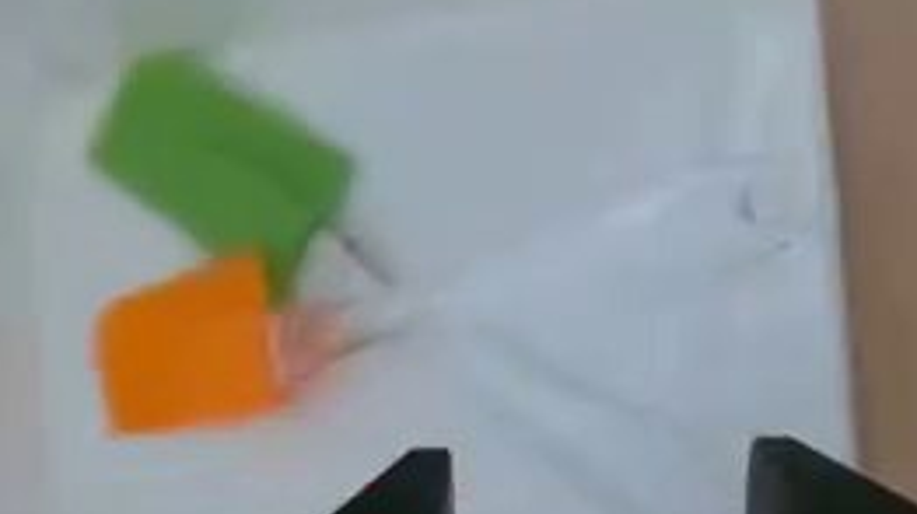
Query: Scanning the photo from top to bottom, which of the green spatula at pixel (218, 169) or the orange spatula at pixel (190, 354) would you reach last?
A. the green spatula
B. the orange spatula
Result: B. the orange spatula
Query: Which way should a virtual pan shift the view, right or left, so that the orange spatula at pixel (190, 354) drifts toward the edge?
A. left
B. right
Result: B. right
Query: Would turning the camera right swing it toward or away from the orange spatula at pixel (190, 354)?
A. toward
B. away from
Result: B. away from
